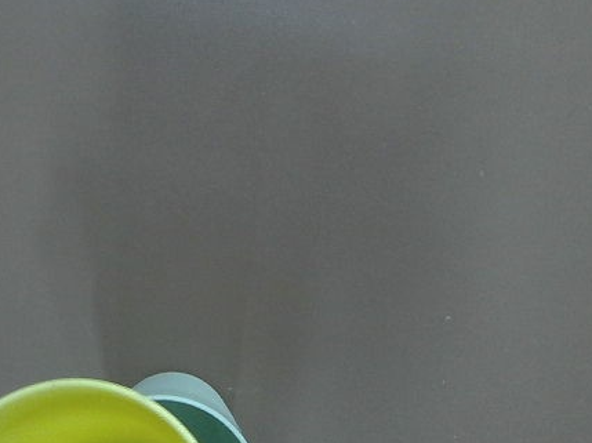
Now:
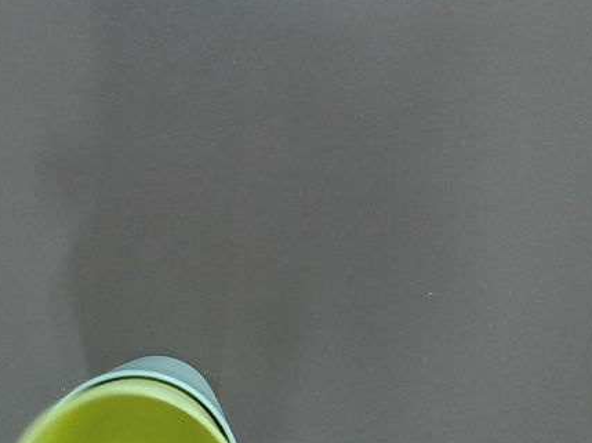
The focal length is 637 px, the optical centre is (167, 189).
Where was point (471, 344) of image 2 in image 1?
[488, 368]
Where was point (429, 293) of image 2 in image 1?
[448, 317]
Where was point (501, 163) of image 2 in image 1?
[518, 194]
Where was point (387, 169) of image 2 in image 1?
[408, 197]
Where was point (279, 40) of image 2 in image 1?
[306, 72]
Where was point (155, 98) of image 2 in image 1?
[186, 125]
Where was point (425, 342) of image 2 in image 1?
[444, 366]
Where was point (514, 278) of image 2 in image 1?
[530, 304]
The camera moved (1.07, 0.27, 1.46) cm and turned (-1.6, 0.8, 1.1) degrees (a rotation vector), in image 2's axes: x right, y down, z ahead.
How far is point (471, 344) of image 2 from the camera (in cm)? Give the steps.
In image 1: (488, 368)
Lens distortion: small
Corrected for the turn = (488, 368) rotated by (1.6, -0.8, -1.1) degrees = (478, 342)
Disparity in x = 478 - 471 = 7 px, too small to triangulate
Depth by eye ≈ 30.9 cm
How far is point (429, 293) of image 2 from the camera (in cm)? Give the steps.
In image 1: (448, 317)
Lens distortion: small
Corrected for the turn = (448, 317) rotated by (1.6, -0.8, -1.1) degrees = (438, 293)
Disparity in x = 438 - 429 = 9 px, too small to triangulate
Depth by eye ≈ 31.0 cm
